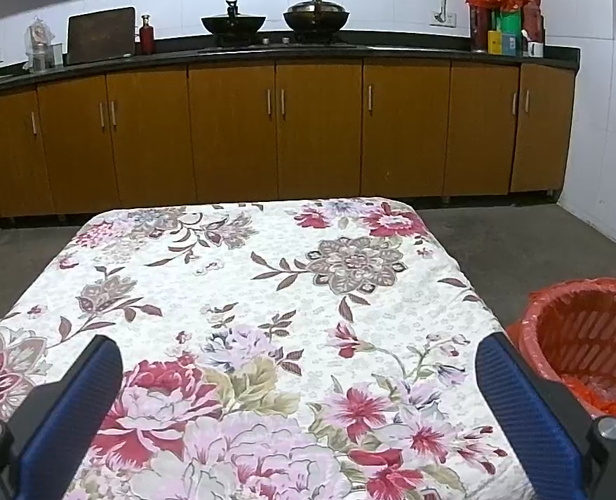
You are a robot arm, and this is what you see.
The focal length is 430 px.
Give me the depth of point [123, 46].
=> 204.8 cm
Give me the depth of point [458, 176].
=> 201.9 cm
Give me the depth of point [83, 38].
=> 198.7 cm
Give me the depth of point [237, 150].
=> 186.5 cm
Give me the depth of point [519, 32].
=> 198.6 cm
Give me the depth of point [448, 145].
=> 194.4 cm
